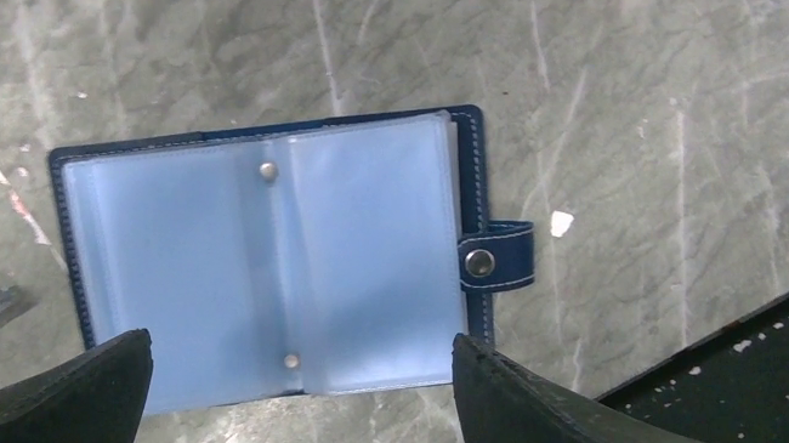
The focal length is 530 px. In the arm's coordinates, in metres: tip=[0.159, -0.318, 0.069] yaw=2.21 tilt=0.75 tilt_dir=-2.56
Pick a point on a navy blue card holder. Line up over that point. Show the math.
Navy blue card holder: at (276, 259)
Going straight down, the gripper lands at: (299, 311)
Error right in the picture ≈ -0.008 m
Error up in the picture ≈ 0.019 m
Picture right, in the arm's axes = (cos(yaw), sin(yaw)) = (cos(2.21), sin(2.21)) = (-0.597, 0.803)
Picture up, in the arm's axes = (-sin(yaw), cos(yaw)) = (-0.803, -0.597)
Move = error right × picture right + error up × picture up = -0.008 × (-0.597, 0.803) + 0.019 × (-0.803, -0.597) = (-0.010, -0.018) m
Target = tip + move = (0.159, -0.318) + (-0.010, -0.018) = (0.149, -0.336) m
Length of the move = √((-0.010)² + (-0.018)²) = 0.021 m
Already lined up (within 0.02 m)? 0.021 ≥ 0.02, so no
